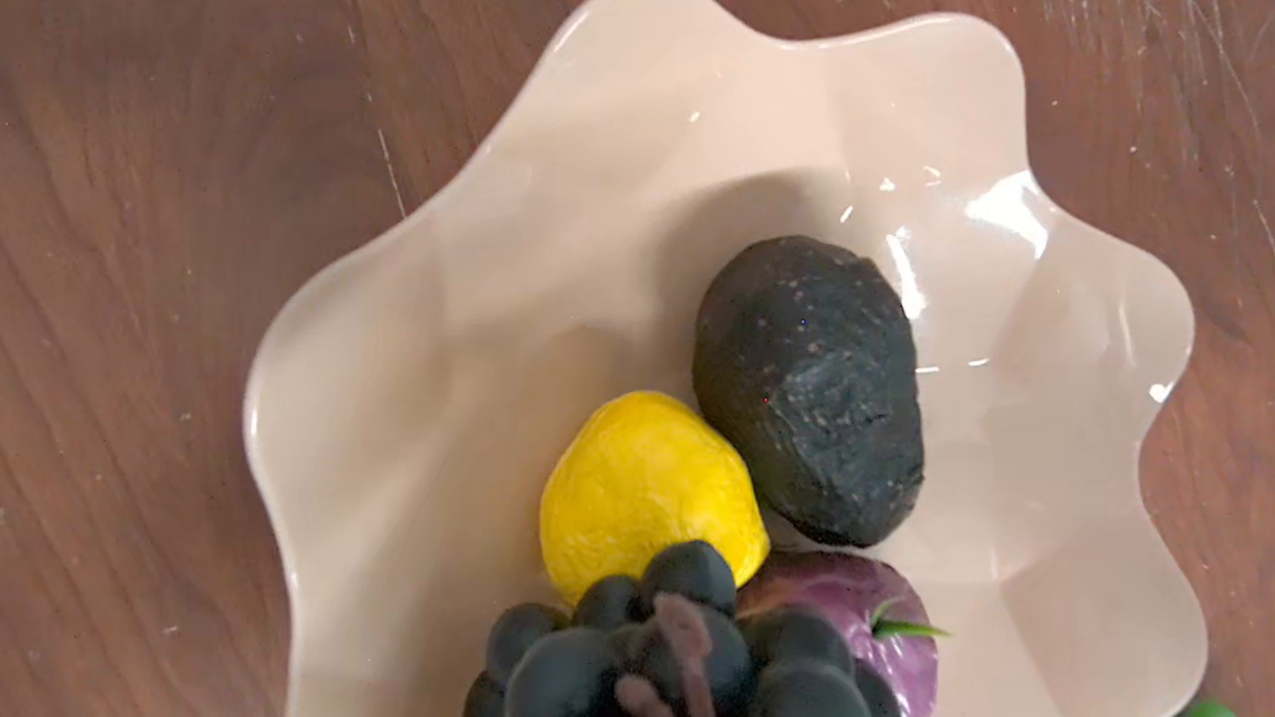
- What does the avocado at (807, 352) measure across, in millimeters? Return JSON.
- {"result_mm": 57}
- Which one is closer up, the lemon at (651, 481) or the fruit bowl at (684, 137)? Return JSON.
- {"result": "lemon"}
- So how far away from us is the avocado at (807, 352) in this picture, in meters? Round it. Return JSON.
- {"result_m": 0.20}
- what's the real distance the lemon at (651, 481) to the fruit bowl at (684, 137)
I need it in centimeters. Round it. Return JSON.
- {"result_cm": 9}
